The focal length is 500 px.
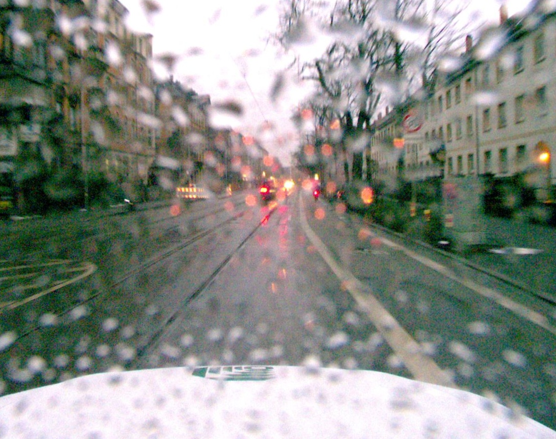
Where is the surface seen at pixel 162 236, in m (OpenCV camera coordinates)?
(-11.98, 1.66, 49.59)

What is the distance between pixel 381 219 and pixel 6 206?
623 inches

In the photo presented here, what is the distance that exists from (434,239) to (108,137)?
3778 cm

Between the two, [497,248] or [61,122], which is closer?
[497,248]

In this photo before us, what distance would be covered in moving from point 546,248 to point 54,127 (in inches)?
1280

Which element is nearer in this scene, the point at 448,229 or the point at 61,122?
the point at 448,229

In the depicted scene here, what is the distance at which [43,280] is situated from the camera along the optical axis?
7659 millimetres

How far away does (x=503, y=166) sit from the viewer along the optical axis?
35.1 m

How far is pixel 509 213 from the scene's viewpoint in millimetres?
18707

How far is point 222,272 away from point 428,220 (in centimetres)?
738

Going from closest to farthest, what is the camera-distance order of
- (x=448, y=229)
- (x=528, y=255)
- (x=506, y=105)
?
(x=528, y=255) → (x=448, y=229) → (x=506, y=105)

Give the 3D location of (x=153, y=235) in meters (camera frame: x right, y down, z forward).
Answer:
(-15.61, 1.86, 60.05)

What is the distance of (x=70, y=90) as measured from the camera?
38631 mm

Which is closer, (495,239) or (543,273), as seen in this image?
(543,273)

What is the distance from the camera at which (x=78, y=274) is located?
820 cm

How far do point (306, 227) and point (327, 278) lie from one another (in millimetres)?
8518

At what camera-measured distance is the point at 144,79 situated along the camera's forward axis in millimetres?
57421

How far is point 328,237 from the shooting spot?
44.9ft

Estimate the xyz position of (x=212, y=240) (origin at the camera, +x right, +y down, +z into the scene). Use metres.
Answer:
(-6.96, 2.04, 50.56)

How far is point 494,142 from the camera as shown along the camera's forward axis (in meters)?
36.3

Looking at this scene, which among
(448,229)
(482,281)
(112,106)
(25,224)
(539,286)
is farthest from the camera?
(112,106)

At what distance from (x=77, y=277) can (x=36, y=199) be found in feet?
55.5

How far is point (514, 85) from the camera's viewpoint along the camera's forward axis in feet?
107
